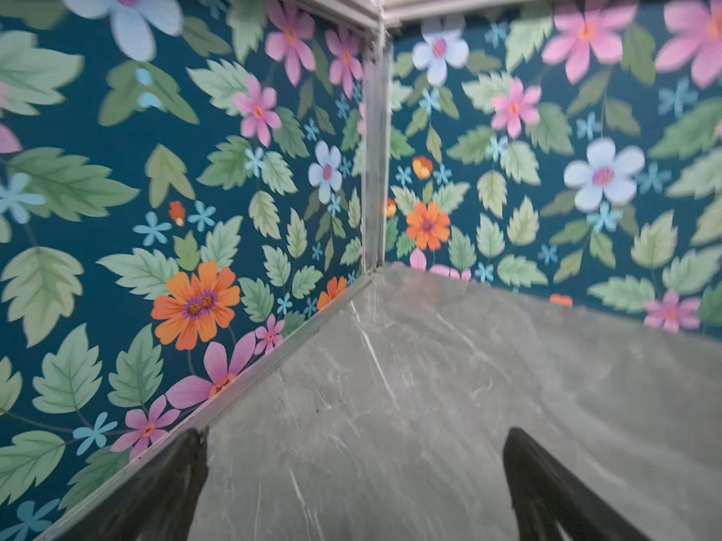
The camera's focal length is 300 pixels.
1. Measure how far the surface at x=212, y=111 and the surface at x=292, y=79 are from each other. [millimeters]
126
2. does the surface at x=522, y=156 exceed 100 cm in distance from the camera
no
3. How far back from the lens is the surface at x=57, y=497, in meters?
0.253
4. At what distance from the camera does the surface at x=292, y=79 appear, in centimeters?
38.3
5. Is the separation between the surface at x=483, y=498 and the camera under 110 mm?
no
